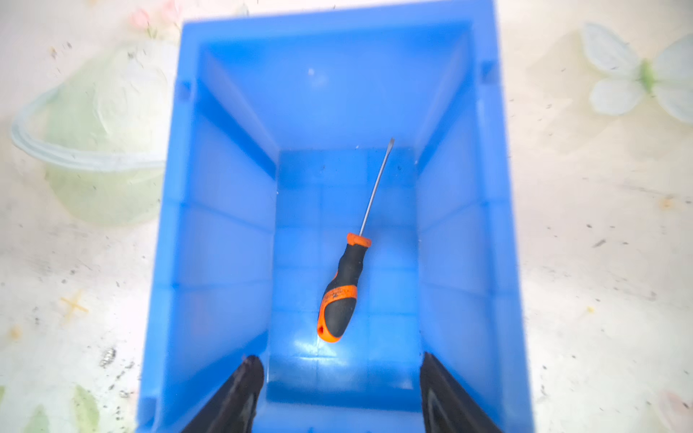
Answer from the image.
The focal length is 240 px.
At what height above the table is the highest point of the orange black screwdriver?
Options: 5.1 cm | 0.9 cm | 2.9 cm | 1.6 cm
2.9 cm
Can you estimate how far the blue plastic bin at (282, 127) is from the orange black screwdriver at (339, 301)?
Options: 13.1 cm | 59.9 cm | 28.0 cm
13.1 cm
